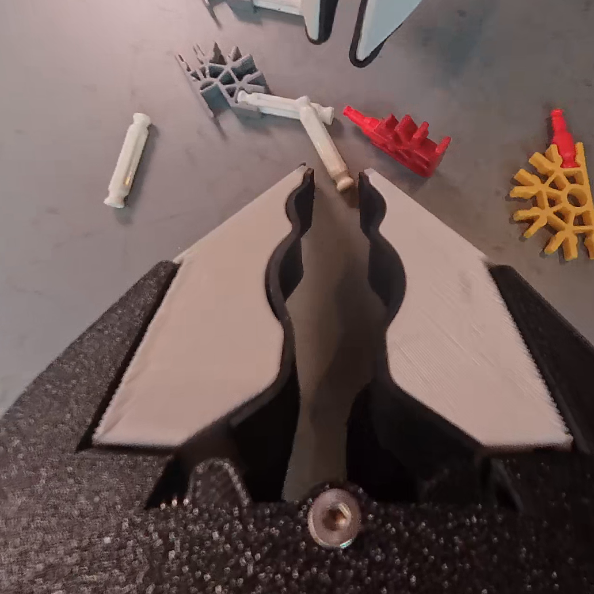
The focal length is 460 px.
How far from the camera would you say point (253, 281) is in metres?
0.093

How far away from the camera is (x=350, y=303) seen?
0.147 meters

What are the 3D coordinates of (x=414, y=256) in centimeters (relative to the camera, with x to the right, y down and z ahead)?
(2.6, -1.0, 9.7)

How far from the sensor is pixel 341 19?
0.516 ft

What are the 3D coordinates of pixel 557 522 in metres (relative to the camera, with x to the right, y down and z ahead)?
(0.032, 0.026, 0.058)

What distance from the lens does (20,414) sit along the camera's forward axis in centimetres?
7.6

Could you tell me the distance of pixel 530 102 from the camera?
14.4 cm

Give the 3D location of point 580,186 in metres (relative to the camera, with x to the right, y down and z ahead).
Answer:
(0.090, -0.036, 0.134)

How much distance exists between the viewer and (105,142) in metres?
0.165

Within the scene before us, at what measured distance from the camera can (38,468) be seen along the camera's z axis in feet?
0.225

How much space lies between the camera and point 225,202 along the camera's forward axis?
15.6cm

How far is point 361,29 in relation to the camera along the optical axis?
0.113 metres
